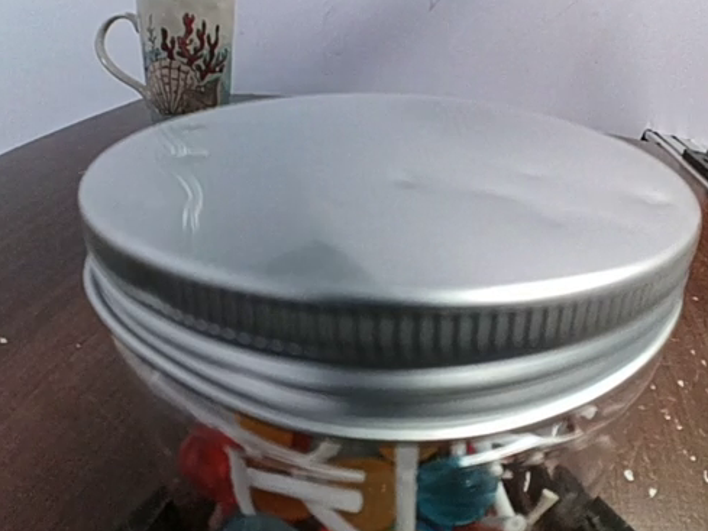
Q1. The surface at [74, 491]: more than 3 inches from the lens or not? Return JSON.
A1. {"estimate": true}

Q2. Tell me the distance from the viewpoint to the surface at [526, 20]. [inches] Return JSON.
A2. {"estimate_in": 21.7}

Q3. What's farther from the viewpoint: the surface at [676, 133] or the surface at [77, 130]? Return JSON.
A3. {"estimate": "surface at [676, 133]"}

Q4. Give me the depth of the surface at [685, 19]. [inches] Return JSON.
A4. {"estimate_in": 18.9}

